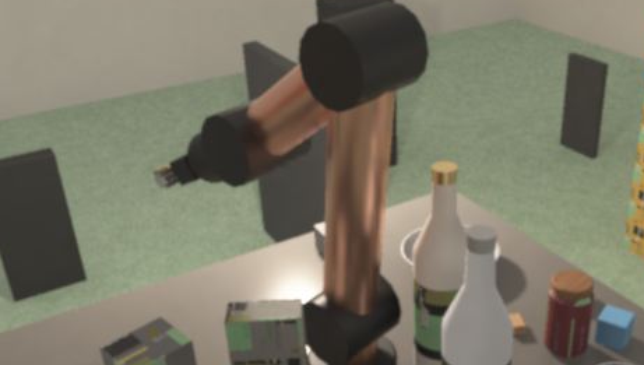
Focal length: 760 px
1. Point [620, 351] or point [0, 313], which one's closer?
Looking at point [0, 313] and point [620, 351], the camera sits closer to point [620, 351].
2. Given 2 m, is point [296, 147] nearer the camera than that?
yes
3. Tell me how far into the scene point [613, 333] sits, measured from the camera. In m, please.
Point [613, 333] sits 1.012 m from the camera.
